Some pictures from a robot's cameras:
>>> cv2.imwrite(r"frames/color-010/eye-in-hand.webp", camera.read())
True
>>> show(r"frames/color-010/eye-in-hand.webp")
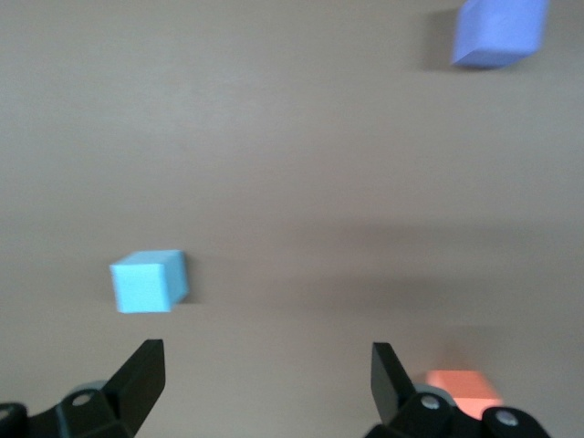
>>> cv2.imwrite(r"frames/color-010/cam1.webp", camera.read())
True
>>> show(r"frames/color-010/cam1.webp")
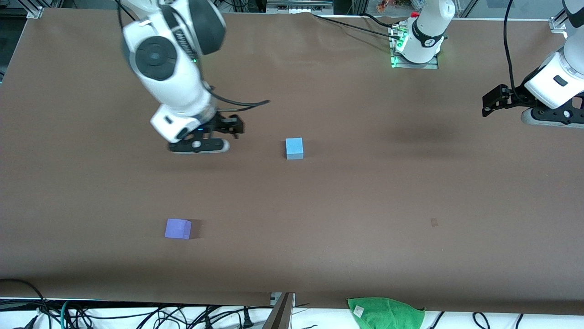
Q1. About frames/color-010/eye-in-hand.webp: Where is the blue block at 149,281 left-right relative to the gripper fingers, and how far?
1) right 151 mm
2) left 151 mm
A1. 2

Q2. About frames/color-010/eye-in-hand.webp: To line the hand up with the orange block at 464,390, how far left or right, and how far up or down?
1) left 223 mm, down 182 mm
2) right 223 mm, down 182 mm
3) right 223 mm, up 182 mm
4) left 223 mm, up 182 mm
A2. 2

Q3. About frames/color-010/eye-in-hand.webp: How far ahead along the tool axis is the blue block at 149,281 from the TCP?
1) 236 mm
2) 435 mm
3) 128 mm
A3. 1

